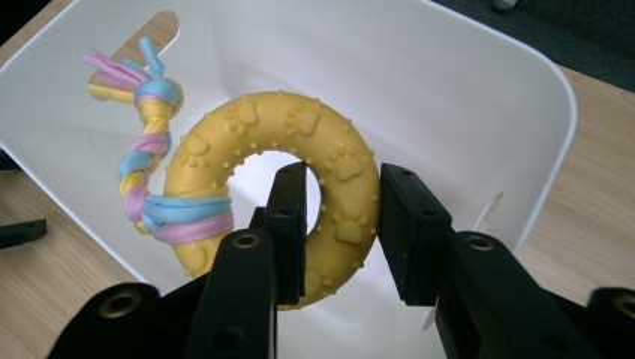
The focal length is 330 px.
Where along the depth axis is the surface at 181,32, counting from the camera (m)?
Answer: 0.249 meters
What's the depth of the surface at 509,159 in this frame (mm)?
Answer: 186 millimeters
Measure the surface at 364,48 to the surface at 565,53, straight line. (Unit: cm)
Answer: 119.2 centimeters
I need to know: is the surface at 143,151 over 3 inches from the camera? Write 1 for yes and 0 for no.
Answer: 1
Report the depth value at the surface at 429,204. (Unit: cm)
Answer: 7.8 centimeters
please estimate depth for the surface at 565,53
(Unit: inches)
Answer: 41.6 inches
